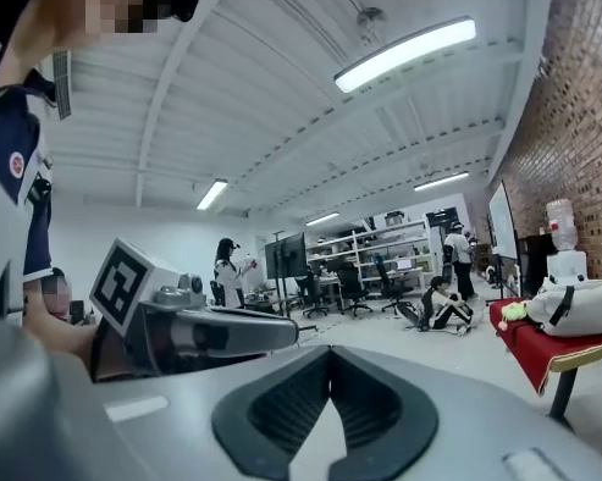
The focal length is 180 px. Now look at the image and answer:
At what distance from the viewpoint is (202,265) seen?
3735 mm

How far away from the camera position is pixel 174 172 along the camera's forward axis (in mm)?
2826

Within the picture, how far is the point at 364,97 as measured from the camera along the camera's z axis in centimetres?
169.3

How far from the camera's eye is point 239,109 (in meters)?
1.887

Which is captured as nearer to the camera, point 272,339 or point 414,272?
point 272,339

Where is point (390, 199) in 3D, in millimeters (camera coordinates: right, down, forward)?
(2335, -1128, 4487)

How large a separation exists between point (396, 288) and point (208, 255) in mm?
3953

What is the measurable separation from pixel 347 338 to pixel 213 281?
1.978 meters

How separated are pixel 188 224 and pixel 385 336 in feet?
14.056

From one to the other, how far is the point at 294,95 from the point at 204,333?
2349 millimetres

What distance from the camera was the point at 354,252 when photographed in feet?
16.096

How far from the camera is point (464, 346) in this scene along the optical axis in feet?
4.159

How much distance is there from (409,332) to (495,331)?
110.3cm

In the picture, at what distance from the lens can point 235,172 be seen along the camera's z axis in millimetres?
3236

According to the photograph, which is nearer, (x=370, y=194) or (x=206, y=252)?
(x=206, y=252)

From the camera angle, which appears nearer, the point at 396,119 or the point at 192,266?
the point at 396,119

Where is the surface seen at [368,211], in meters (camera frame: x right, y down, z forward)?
(1.842, -0.821, 4.855)

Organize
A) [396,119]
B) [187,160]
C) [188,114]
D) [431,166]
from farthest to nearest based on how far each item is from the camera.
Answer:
[431,166] > [187,160] > [396,119] > [188,114]

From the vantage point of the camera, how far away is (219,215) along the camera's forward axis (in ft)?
14.320

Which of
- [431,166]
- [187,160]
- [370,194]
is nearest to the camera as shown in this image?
[187,160]

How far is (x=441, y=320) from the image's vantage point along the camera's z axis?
1.809 m

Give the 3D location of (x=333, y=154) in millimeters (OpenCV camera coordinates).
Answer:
(531, -1486, 2991)

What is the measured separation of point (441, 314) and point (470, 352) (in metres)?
0.709
